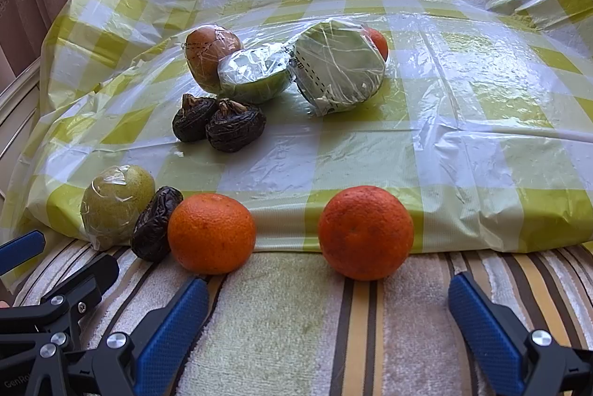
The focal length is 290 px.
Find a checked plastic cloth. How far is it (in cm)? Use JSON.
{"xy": [527, 118], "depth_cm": 16.9}
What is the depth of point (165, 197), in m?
0.134
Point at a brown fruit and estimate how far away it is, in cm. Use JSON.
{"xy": [206, 45], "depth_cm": 19.2}
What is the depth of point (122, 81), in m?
0.317
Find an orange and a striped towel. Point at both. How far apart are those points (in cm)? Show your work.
Orange: at (365, 230), depth ≈ 10.4 cm
Striped towel: at (318, 383), depth ≈ 7.9 cm
Offset across the image ≈ 5.0 cm
Depth offset = 10.4 - 7.9 = 2.5 cm
Straight-line distance = sqrt(offset across the image^2 + depth offset^2) = sqrt(5.0^2 + 2.5^2) = 5.6 cm
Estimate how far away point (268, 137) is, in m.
0.184
